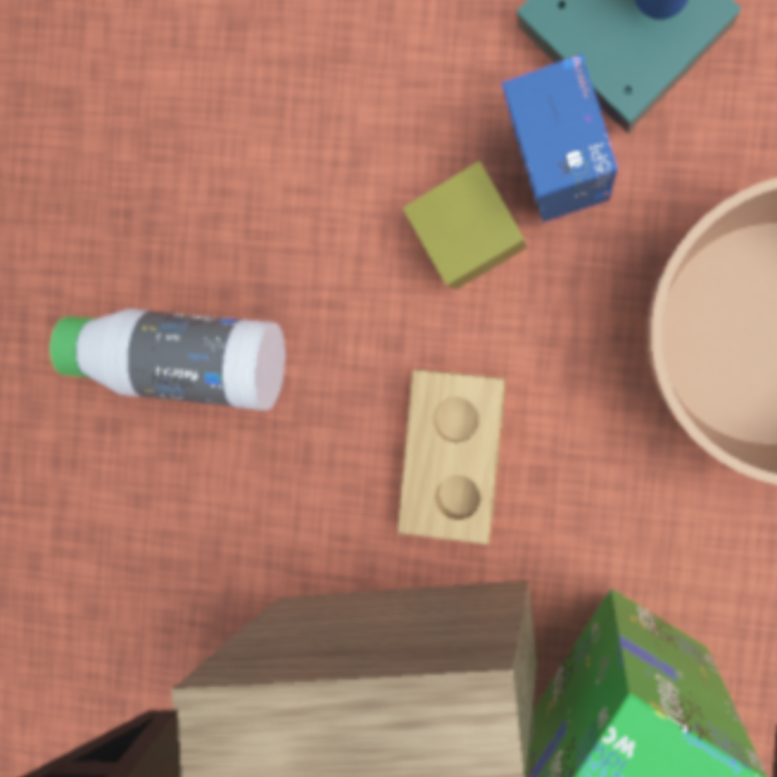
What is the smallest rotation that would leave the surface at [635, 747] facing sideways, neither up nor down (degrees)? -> 90 deg
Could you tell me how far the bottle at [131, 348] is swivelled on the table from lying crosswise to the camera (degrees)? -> 5 deg
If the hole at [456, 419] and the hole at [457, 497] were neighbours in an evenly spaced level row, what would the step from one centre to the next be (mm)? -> 38 millimetres
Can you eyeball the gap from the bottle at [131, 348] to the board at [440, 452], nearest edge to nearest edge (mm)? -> 70 millimetres
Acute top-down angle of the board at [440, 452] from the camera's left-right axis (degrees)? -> 85 deg
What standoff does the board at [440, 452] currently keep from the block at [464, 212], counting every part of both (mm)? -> 41 millimetres
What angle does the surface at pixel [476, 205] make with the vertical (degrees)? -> 90 deg
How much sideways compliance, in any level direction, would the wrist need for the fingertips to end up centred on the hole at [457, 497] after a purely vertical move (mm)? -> 42 millimetres
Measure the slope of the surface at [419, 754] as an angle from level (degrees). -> 0 deg
